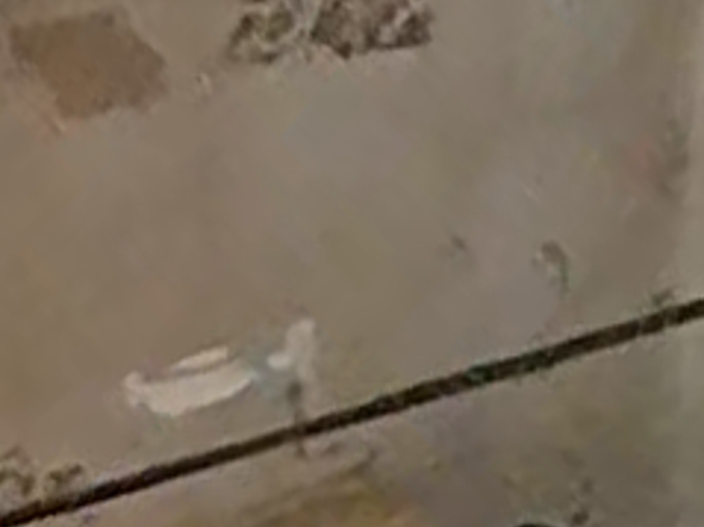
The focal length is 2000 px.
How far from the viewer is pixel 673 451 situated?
1.091 meters

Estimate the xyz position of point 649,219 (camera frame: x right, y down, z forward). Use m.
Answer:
(0.154, -0.023, 1.062)

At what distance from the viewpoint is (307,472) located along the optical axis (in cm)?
101.7

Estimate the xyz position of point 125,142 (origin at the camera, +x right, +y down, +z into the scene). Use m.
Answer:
(-0.104, -0.055, 0.909)

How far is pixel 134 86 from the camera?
2.939 ft

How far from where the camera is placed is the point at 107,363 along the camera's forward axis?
3.115 ft

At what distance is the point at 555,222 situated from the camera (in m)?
1.050

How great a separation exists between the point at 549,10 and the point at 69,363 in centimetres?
29.2

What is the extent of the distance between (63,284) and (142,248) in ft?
0.137

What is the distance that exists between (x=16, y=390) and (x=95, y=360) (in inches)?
1.61

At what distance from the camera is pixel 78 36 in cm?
87.3

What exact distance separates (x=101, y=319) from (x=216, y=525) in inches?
5.26

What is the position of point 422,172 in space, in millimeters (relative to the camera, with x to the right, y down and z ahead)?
(35, -46, 1010)

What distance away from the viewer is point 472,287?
3.445ft

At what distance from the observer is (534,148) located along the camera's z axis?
40.48 inches

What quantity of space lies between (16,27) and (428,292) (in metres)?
0.286

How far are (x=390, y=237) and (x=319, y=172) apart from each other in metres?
0.063

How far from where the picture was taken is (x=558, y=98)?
1019mm
